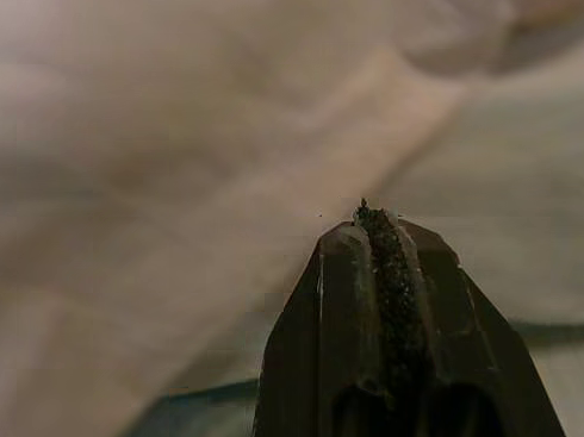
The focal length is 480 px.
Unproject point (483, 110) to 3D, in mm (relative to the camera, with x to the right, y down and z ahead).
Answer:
(73, -41, 178)

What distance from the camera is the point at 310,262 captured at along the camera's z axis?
8.7cm

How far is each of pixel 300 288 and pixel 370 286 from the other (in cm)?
1.3

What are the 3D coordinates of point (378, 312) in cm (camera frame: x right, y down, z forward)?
(1.3, 1.4, 7.0)

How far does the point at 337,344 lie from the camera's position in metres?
0.07

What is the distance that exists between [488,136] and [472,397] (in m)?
0.14

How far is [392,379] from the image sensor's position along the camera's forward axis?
6.4cm

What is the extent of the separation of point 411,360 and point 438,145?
0.433 feet

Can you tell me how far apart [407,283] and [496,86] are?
0.435 feet

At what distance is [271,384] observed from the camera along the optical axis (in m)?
0.07

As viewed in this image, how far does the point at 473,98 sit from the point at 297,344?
140 mm

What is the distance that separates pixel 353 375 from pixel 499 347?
2.2cm

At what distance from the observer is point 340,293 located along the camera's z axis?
73 millimetres

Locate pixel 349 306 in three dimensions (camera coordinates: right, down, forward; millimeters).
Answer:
(8, 13, 70)

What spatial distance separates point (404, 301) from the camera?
0.07 metres

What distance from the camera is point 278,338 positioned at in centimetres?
7.2

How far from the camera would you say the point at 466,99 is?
0.571 ft

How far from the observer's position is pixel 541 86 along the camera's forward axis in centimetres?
17.7
